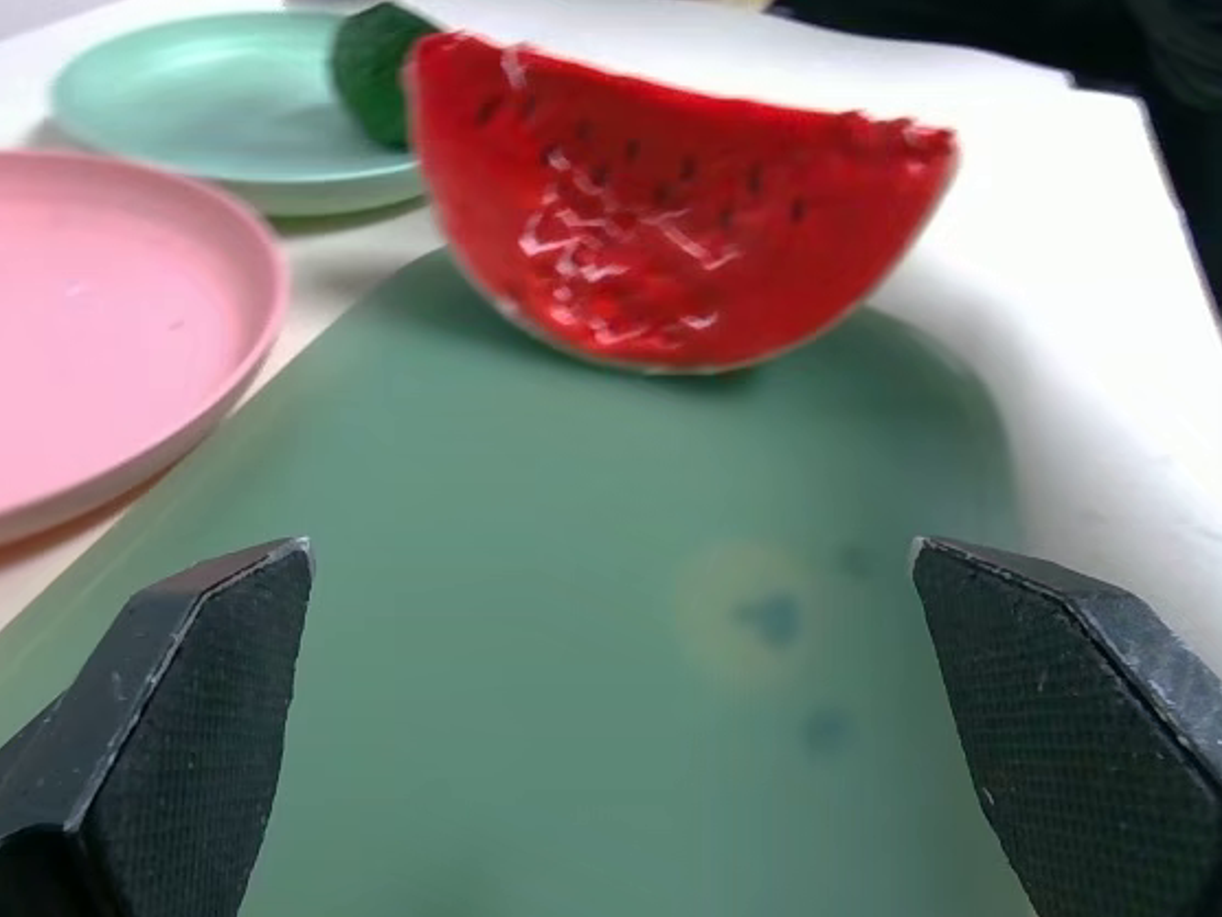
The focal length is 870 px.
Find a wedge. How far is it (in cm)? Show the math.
Location: (679, 207)
Edge pixels: (425, 177), (893, 266)
Span in pixels = sqrt((893 - 425)**2 + (266 - 177)**2) = 476 px
Physical span ~ 13.8 cm
Distance = focal length * physical span / span in pixels = 870 * 13.8 / 476 = 25.2 cm
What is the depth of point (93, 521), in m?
0.216
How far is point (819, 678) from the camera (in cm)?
19.3
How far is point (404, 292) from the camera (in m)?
0.300
